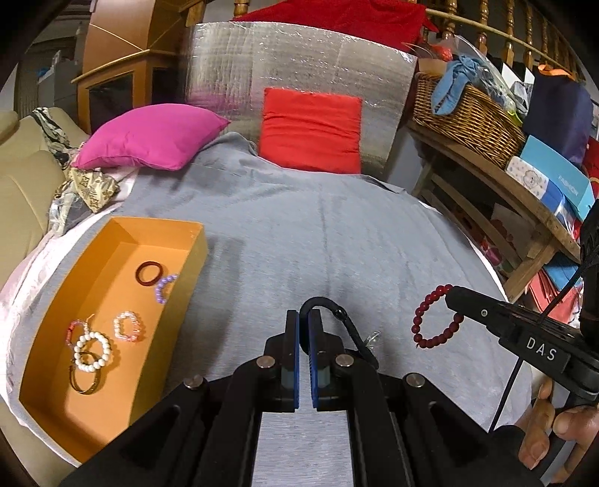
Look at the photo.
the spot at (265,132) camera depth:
77.9 centimeters
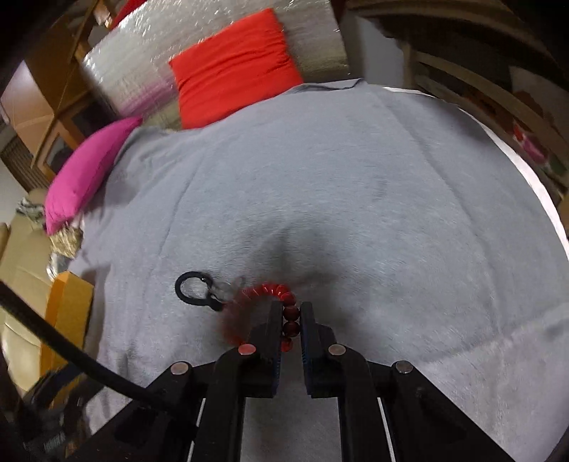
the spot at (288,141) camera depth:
27.9 centimeters
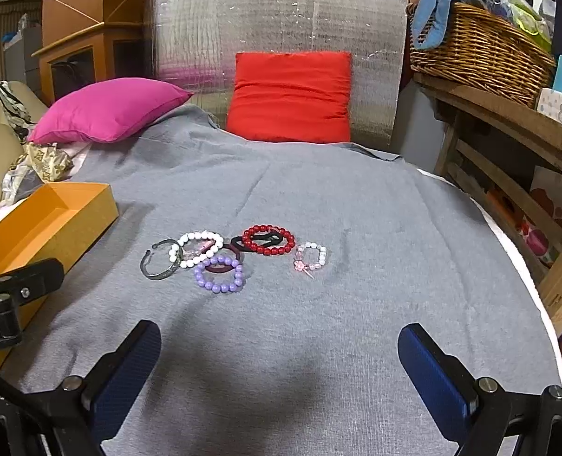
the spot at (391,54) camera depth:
82.5 centimeters
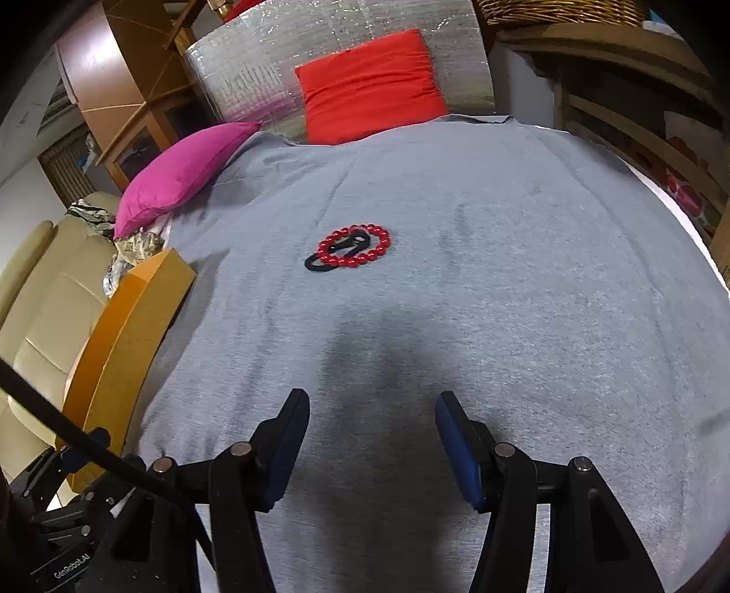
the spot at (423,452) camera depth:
14.4 centimeters
